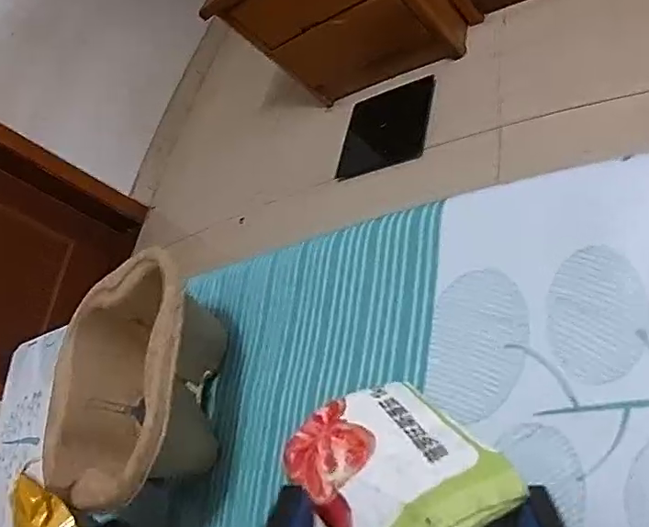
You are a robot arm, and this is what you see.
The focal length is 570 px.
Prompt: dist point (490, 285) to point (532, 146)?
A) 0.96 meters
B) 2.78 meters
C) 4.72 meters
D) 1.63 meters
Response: A

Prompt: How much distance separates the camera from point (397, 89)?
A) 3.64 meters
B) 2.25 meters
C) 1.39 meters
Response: C

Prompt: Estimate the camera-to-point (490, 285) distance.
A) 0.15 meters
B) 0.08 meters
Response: A

